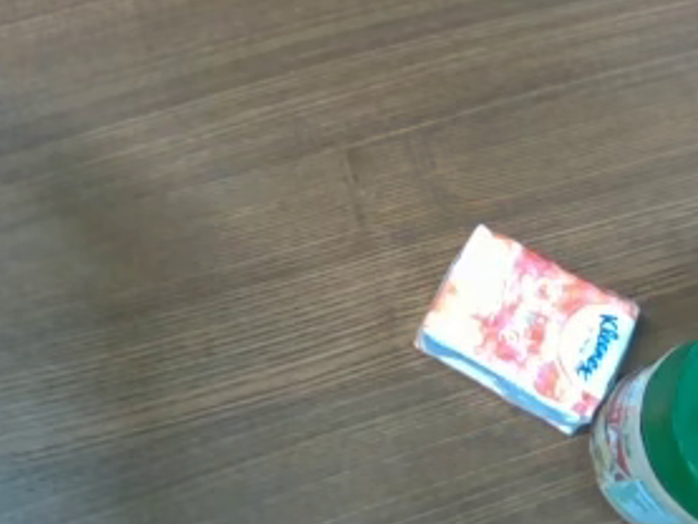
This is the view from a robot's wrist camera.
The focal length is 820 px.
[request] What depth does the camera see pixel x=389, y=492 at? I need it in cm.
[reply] Close to 31.7 centimetres.
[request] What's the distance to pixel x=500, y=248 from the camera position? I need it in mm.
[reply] Somewhere near 327 millimetres.
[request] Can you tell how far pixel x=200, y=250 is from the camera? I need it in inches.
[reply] Close to 13.7 inches.
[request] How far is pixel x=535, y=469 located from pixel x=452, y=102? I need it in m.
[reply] My estimate is 0.168 metres.
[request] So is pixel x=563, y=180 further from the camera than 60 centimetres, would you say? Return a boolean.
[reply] false
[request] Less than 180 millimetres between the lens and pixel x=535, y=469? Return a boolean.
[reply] false
